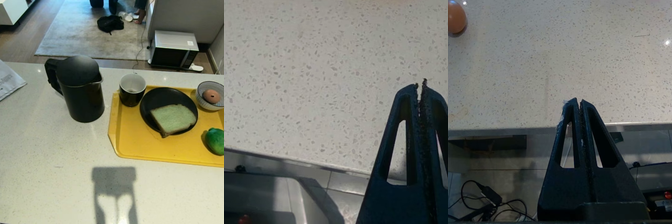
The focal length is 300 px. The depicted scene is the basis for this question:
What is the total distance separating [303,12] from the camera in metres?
0.328

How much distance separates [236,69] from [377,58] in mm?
137

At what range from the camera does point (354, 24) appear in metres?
0.319

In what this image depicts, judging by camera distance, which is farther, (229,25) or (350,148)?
(229,25)

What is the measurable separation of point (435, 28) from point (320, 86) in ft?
0.449

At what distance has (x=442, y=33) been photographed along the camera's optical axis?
0.309m

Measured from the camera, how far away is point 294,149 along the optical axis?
286 millimetres

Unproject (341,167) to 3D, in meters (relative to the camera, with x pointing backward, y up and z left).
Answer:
(-0.278, -0.051, -0.006)

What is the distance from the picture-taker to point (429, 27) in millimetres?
312

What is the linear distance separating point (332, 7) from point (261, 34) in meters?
0.078

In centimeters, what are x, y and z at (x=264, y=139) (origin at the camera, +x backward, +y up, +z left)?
(-29.2, -2.5, 6.3)

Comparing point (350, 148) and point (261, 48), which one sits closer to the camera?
point (350, 148)

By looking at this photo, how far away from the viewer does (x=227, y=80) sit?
0.311 meters

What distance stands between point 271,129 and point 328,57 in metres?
0.088

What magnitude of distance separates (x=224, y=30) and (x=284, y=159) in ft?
0.478

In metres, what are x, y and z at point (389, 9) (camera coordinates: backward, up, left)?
(-0.322, 0.111, -0.058)

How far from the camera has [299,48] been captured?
1.037 ft

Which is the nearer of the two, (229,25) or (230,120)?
(230,120)

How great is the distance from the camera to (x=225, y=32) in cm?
32.7

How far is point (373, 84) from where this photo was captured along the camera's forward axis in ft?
0.978

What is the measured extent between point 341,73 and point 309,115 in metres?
0.052
